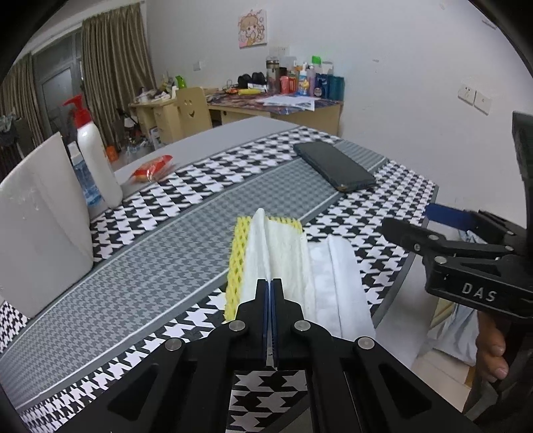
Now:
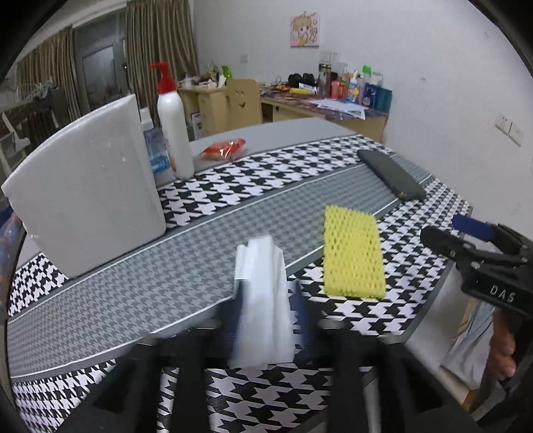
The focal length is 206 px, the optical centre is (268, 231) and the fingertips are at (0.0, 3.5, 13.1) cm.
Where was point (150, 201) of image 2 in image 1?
[68, 242]
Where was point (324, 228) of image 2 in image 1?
[232, 246]
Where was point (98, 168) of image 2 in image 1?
[20, 220]
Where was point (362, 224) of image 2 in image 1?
[281, 233]
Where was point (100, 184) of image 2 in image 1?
[26, 233]
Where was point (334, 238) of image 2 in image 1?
[240, 257]
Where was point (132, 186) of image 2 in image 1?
[50, 230]
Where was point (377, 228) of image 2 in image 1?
[302, 234]
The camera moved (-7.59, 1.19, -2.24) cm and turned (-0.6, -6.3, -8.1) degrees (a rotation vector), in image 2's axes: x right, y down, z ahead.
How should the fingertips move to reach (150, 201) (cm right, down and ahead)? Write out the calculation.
In image 1: (68, 242)
Lens distortion: too large to triangulate
Depth by eye: about 18.9 cm
Right of the camera: about -12.4 cm
Down from the camera: about -3.2 cm
From the fingertips = (right, down, depth) - fingertips = (-12.4, -3.2, 18.9) - (0.0, 3.5, 13.1) = (-12.4, -6.7, 5.8) cm
Between the fingers? no
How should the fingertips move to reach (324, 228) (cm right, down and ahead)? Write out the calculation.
In image 1: (232, 246)
Lens distortion: small
Corrected for the turn = (232, 246) rotated by (0.6, 6.3, 8.1) degrees = (253, 240)
Disparity in x = 253 - 324 = -71 px
Pixels from centre = 253 - 268 = -15 px
Depth = (focal length * move right - pixels from centre * move ahead) / disparity = (206 * (-7.59) - (-15) * (-2.24)) / (-71) = (-1563.54 - 33.6) / (-71) = -1597.14 / (-71) = 22.5 cm
Right of the camera: about 6.3 cm
Down from the camera: about -0.3 cm
From the fingertips = (right, down, depth) - fingertips = (6.3, -0.3, 22.5) - (0.0, 3.5, 13.1) = (6.3, -3.8, 9.4) cm
Between the fingers? no
